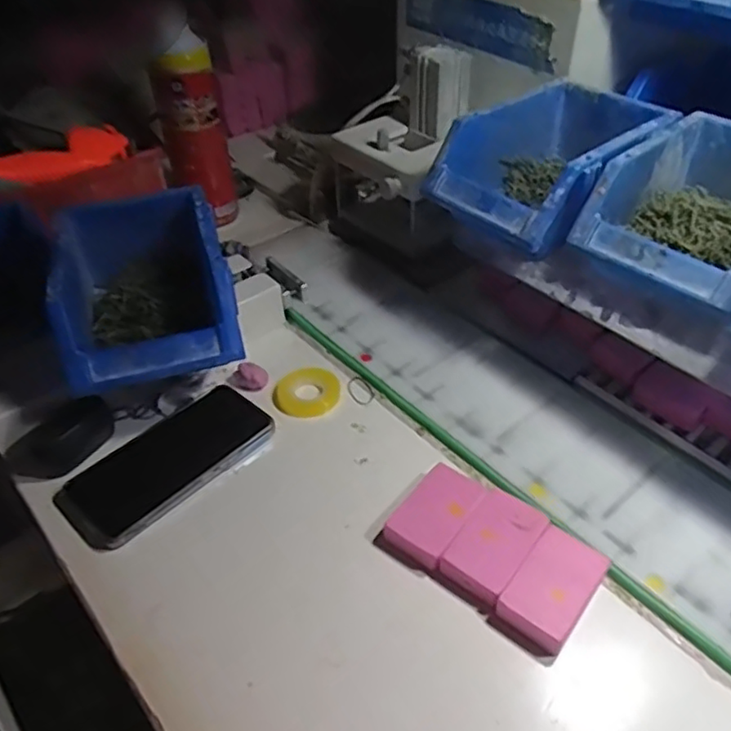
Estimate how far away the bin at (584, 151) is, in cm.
53.0
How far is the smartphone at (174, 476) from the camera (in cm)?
48.4
